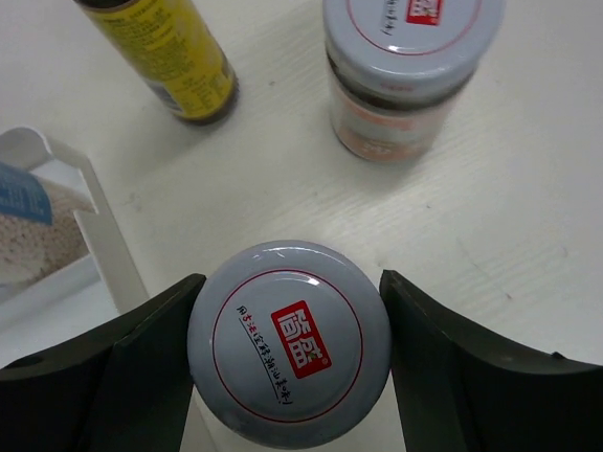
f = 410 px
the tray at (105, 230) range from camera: 220 millimeters
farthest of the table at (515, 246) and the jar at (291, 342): the table
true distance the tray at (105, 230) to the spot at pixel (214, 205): 59 millimeters
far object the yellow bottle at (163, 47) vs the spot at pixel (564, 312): the spot at pixel (564, 312)
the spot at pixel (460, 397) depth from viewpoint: 72 millimeters
